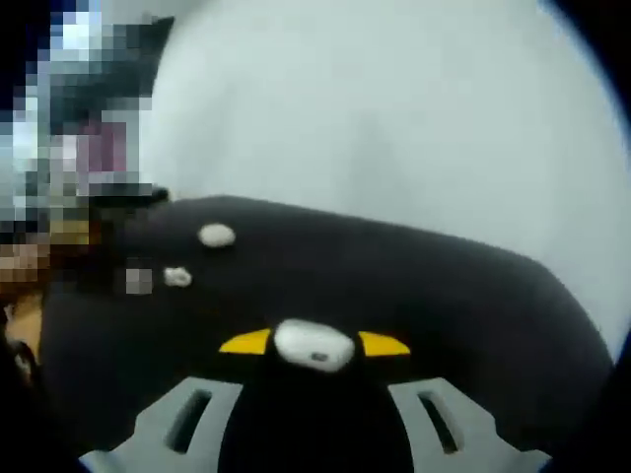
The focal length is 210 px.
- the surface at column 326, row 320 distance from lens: 16.0 cm
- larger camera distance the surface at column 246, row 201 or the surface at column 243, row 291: The surface at column 246, row 201
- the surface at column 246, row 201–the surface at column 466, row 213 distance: 67.5 cm
